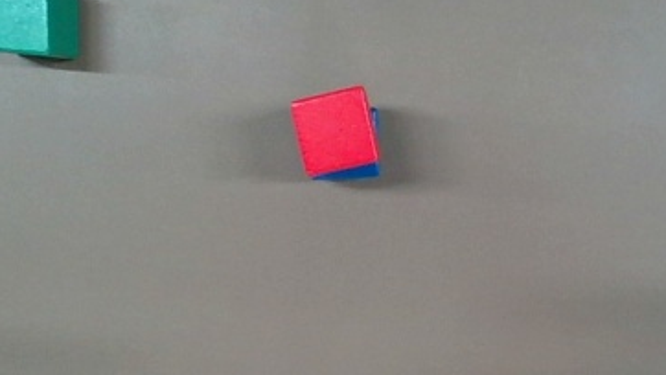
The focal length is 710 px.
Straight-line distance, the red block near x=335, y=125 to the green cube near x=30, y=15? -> Around 231 millimeters.
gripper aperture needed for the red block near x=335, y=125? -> Around 49 millimeters.
